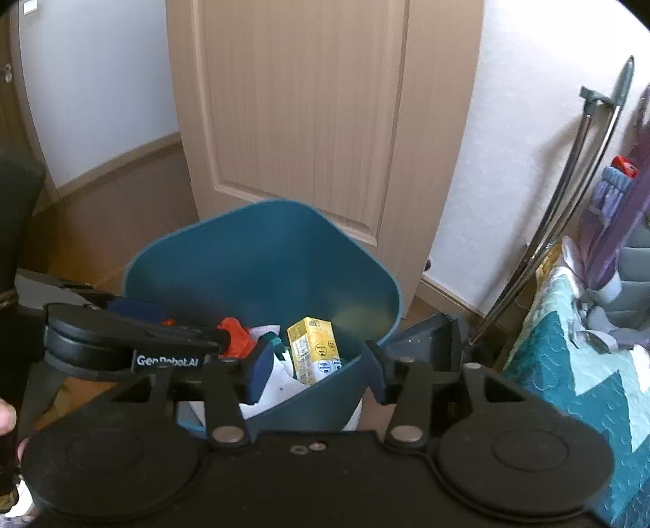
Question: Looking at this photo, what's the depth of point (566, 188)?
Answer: 35.1 centimeters or so.

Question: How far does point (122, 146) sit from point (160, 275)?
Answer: They're about 181.7 centimeters apart.

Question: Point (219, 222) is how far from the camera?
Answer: The camera is 32.7 centimeters from point (219, 222).

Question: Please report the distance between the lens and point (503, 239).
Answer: Maybe 57.1 centimeters.

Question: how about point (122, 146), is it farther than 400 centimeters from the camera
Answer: No

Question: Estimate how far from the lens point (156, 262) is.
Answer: Maybe 29.6 centimeters.

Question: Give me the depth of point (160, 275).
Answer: It's about 30.6 centimeters away.

